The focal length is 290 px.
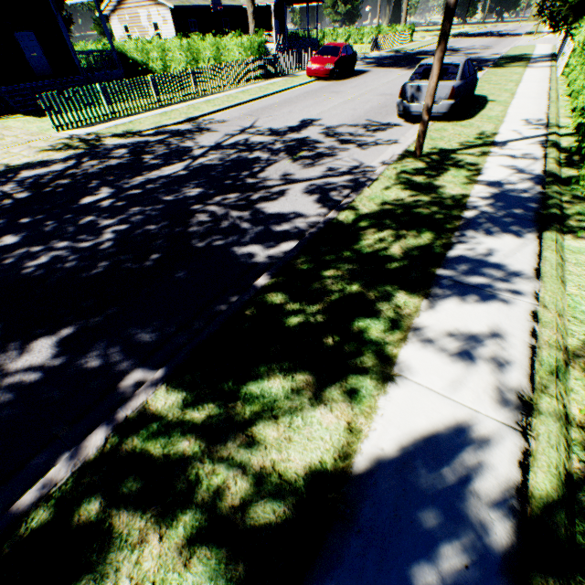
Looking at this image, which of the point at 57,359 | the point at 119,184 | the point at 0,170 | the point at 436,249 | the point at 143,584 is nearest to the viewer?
the point at 143,584

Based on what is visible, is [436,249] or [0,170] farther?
[0,170]

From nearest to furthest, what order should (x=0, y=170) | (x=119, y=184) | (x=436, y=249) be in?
(x=436, y=249), (x=119, y=184), (x=0, y=170)

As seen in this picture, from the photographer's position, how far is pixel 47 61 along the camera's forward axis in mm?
19594

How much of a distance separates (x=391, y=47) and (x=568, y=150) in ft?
123

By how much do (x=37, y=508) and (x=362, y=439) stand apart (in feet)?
8.56

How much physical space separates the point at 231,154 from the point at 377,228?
5.70m

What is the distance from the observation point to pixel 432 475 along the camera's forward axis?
2287 mm

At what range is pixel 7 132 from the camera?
1207 centimetres

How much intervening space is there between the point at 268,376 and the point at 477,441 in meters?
1.92

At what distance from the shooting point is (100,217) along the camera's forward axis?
19.8 feet

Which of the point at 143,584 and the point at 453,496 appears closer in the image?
the point at 143,584

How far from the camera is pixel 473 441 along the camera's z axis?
2.45 m

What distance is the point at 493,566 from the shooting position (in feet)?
6.23

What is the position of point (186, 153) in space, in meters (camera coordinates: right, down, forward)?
(-3.20, -4.22, 8.86)

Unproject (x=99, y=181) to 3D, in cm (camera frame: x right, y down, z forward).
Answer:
(-494, -284, 748)

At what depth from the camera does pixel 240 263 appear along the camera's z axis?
4641mm

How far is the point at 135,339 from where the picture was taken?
141 inches

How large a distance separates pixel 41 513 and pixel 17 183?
28.9 ft

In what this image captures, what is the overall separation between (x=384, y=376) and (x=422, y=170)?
5.69 metres

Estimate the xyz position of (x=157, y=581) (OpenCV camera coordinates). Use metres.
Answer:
(-0.88, 1.90, 1.92)

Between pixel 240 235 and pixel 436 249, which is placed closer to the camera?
pixel 436 249

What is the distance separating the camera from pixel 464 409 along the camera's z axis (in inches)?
104
